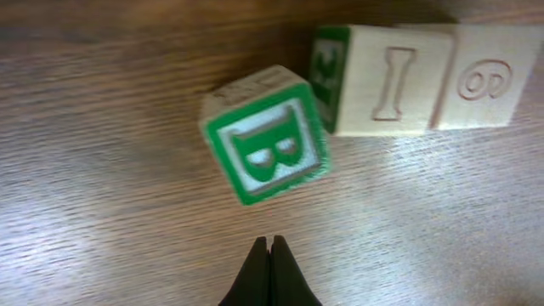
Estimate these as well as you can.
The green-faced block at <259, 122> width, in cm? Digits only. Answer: 3.0
